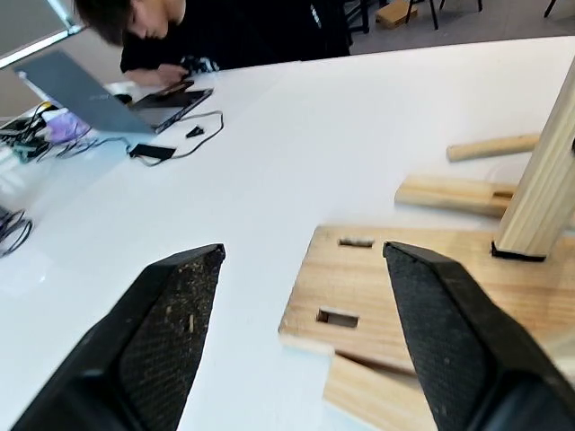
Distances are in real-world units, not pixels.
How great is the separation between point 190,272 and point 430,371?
0.222 ft

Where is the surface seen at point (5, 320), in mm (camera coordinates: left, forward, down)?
(413, 381, 124)

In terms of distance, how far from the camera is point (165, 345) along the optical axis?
6.2cm

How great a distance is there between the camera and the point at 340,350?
0.212m

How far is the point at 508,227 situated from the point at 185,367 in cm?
24.9

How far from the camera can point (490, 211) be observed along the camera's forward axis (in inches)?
10.32

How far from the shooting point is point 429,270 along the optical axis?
70 mm

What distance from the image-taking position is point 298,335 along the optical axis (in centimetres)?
23.0

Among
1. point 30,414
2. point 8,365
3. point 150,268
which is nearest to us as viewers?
point 30,414

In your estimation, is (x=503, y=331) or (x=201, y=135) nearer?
(x=503, y=331)

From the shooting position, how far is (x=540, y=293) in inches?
8.04

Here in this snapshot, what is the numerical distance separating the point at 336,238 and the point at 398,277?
0.192 metres

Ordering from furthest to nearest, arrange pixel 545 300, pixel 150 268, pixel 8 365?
pixel 8 365 > pixel 545 300 > pixel 150 268

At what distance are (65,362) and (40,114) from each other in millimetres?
1235

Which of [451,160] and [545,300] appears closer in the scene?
[545,300]

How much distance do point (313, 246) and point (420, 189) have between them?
0.128 m

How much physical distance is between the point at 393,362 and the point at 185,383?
16.6 cm

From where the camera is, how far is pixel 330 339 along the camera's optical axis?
0.715ft

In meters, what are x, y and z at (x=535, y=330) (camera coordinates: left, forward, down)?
(-0.168, 0.189, 0.069)

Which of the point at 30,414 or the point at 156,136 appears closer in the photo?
the point at 30,414

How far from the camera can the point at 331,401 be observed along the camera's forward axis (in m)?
0.195

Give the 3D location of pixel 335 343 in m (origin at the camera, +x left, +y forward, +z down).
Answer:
(-0.032, 0.215, 0.087)

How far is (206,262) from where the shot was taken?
85mm
